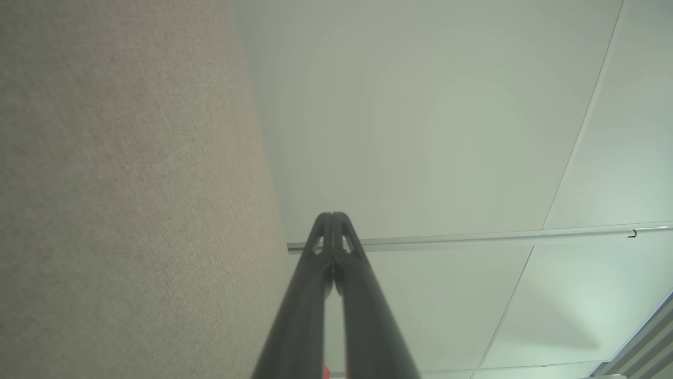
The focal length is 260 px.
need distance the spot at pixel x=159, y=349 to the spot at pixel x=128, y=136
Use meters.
0.153 meters
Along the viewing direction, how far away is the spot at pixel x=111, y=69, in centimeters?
14.9 centimeters
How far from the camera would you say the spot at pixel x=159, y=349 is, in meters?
0.184 meters
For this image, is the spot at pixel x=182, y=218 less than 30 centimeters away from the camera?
yes
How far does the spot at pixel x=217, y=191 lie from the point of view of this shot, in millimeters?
262 millimeters
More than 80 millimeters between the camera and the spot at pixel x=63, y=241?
yes
